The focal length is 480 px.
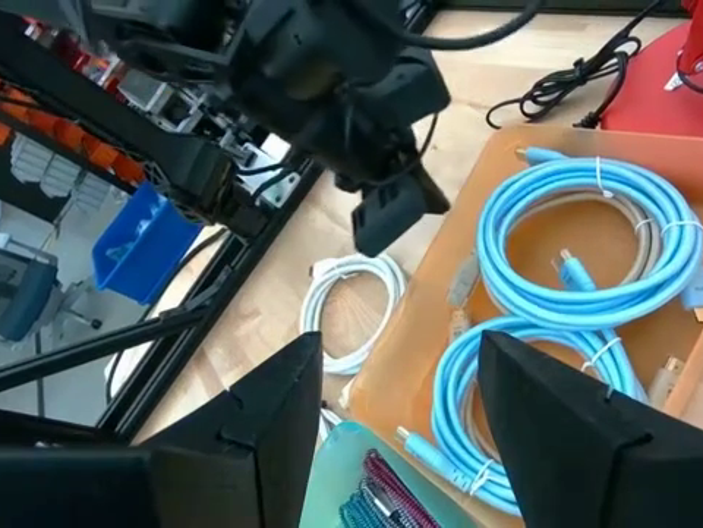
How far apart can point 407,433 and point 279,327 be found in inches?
10.58

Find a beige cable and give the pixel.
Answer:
[646, 225]

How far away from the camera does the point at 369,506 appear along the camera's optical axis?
0.361 metres

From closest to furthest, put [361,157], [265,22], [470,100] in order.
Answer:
[265,22]
[361,157]
[470,100]

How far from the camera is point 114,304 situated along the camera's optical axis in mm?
3048

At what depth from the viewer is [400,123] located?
1.049 feet

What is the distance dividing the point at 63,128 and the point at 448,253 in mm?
2508

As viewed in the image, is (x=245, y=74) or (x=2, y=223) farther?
(x=2, y=223)

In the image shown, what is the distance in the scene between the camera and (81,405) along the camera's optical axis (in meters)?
2.673

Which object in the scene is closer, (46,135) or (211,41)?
(211,41)

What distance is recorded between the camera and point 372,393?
0.351 metres

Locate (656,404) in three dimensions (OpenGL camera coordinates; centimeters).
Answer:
(17.8, -8.2, -27.5)

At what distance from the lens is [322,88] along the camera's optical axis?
0.277 m

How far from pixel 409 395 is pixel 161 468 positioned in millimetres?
342

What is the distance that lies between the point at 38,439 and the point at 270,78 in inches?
21.89

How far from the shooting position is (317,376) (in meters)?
0.094

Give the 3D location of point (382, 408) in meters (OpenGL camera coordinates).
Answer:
(0.023, -0.107, -0.352)

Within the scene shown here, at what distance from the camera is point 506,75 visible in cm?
49.1
